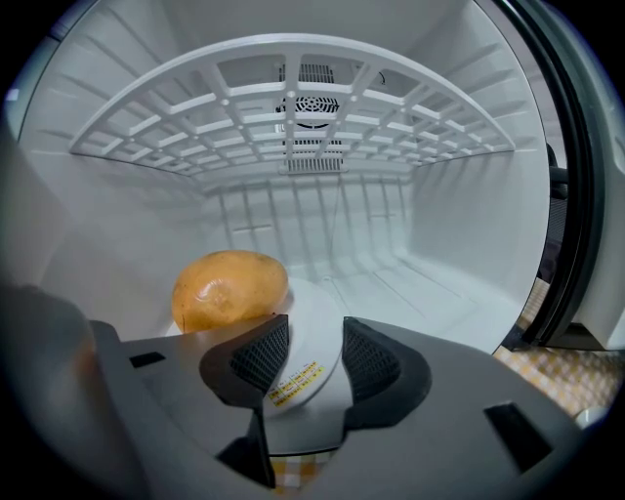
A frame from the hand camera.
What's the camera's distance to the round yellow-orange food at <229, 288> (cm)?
8.4 centimeters
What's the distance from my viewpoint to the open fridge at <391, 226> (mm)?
244 millimeters
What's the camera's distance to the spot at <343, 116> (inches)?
3.3 inches
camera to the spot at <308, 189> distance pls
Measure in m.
0.211 meters
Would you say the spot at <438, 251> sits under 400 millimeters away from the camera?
Yep
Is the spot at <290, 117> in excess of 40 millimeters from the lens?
Yep
